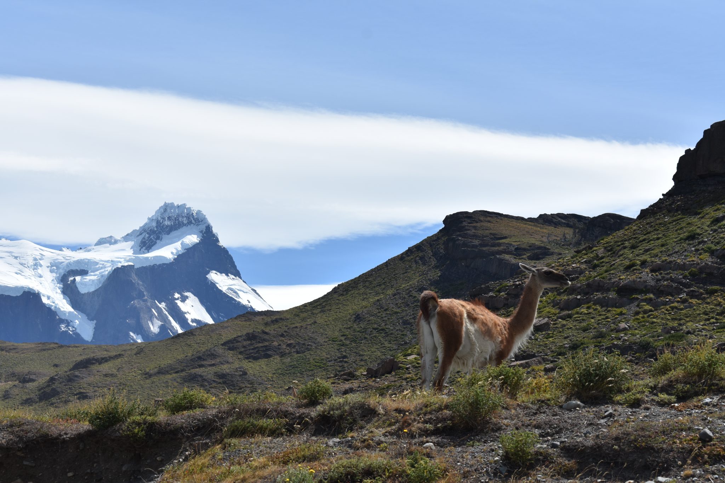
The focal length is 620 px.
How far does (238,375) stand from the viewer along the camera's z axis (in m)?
60.0

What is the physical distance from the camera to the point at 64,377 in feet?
236

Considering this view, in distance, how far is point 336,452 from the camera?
28.2 feet

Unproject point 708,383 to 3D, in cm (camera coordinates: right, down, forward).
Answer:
(501, 206, 895)

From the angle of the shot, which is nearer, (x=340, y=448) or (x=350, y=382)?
(x=340, y=448)

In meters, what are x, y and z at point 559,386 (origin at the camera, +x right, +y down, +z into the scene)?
(3.16, 2.33, 9.92)

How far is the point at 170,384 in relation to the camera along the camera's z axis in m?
59.5

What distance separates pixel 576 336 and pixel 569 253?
38.1 metres

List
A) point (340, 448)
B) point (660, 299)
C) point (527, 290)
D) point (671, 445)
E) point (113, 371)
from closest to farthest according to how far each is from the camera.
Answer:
point (671, 445) < point (340, 448) < point (527, 290) < point (660, 299) < point (113, 371)

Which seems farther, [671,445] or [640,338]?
[640,338]

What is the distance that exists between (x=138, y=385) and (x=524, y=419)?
58.1m

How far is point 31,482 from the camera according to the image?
10.4m

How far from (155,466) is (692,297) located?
1000 inches

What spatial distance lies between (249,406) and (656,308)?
2321 centimetres

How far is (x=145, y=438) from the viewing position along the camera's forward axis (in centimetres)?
1041

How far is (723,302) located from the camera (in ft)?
84.7

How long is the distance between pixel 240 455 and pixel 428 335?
412cm

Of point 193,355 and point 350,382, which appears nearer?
point 350,382

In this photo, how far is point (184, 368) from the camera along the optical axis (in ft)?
216

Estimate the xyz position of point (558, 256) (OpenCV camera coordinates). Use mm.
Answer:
(20673, 1529, 65062)

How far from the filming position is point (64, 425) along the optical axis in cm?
1084

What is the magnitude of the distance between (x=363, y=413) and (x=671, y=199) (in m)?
45.9

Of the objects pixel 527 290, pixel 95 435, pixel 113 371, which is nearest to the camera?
pixel 95 435
